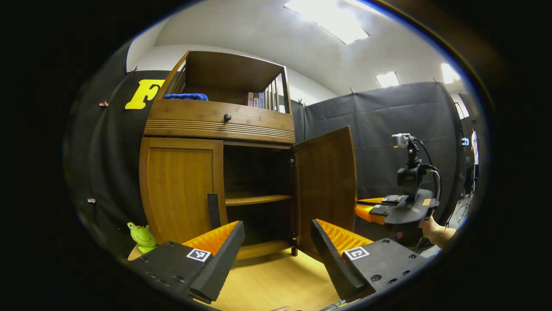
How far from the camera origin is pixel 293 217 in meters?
0.540

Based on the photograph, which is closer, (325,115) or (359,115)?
(359,115)

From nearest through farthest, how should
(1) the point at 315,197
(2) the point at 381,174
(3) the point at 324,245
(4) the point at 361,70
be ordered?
(3) the point at 324,245, (1) the point at 315,197, (2) the point at 381,174, (4) the point at 361,70

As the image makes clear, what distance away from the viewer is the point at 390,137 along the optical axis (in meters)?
0.850

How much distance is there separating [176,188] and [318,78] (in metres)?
3.110

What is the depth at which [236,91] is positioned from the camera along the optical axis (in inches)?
35.08

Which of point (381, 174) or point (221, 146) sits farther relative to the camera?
point (381, 174)

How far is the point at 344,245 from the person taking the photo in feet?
0.251

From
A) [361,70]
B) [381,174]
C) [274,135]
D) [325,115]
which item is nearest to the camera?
[274,135]

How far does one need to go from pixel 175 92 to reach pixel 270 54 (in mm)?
2246

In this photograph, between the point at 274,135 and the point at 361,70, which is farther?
the point at 361,70

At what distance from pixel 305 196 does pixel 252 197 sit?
0.212 m

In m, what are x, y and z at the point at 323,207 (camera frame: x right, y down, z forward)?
(0.154, 0.181, 0.394)

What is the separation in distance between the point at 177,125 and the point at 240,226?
405 millimetres

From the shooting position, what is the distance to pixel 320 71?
7.153 feet

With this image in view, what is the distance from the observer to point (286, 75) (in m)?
0.716

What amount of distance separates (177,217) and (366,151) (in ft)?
4.338

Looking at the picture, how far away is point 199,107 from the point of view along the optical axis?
395mm

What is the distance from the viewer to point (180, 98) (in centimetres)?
39.4

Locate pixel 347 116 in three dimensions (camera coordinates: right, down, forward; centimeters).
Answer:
(71.5, -44.7, 117.8)

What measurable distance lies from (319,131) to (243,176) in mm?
1006

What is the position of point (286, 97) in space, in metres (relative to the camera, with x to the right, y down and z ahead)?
(0.061, -0.349, 0.659)

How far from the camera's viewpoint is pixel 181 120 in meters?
0.359
